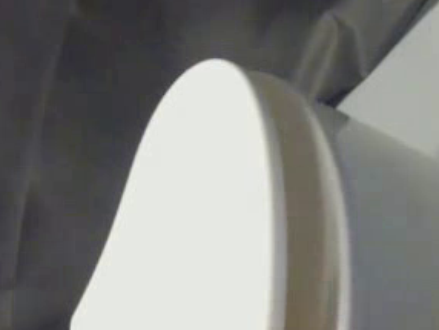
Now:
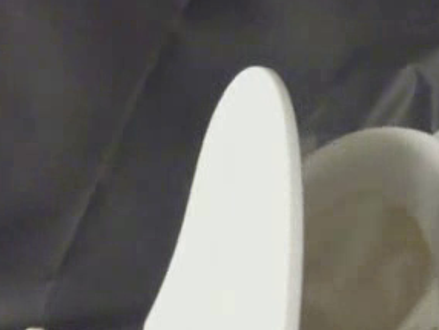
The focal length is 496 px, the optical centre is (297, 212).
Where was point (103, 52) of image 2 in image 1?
[4, 54]
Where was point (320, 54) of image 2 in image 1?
[229, 18]
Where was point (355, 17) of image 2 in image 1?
out of view
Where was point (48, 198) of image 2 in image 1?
out of view
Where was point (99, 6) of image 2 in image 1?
out of view
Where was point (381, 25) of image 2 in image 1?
out of view
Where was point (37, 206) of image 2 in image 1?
out of view
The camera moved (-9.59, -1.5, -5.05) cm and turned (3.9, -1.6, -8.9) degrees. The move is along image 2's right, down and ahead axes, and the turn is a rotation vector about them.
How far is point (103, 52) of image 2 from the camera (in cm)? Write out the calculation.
Same point in image 1: (4, 54)
Lens distortion: too large to triangulate
Depth ≈ 82.3 cm
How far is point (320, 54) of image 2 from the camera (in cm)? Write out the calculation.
Same point in image 1: (229, 18)
Lens distortion: too large to triangulate
Depth ≈ 96.1 cm
